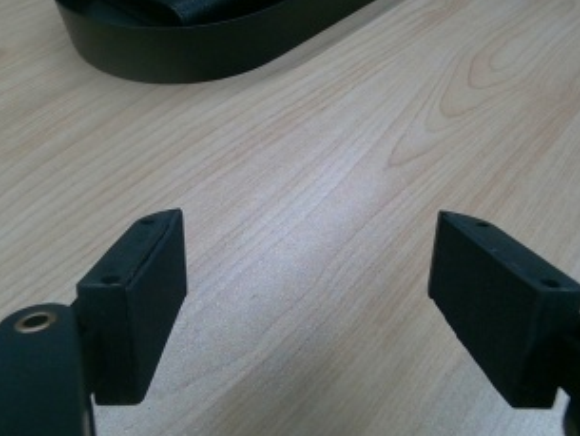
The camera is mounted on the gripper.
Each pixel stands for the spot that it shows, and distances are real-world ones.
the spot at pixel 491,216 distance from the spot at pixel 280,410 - 11.0 centimetres
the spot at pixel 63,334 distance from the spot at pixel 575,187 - 19.4 centimetres
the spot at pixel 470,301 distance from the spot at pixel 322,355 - 5.9 centimetres
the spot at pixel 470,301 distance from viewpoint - 8.7 centimetres
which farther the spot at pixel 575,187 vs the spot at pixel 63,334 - The spot at pixel 575,187
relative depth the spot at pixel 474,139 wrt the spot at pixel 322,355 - 6.1 centimetres
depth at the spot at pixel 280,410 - 12.2 centimetres
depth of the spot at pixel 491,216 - 16.7 centimetres
